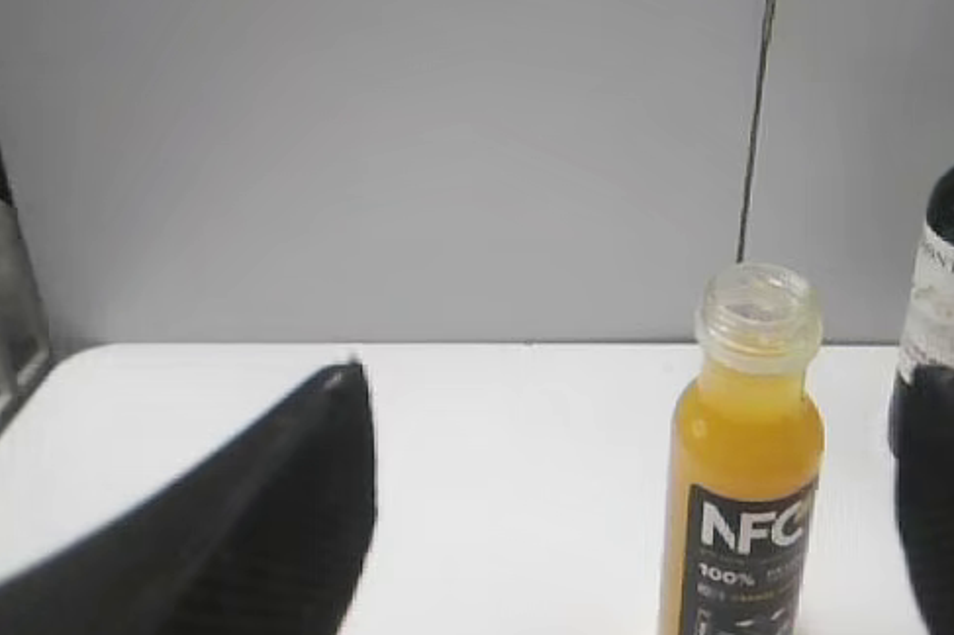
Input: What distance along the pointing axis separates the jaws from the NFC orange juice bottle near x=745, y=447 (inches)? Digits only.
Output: 5.7
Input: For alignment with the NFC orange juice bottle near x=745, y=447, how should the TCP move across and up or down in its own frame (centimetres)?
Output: right: 3.5 and down: 10.6
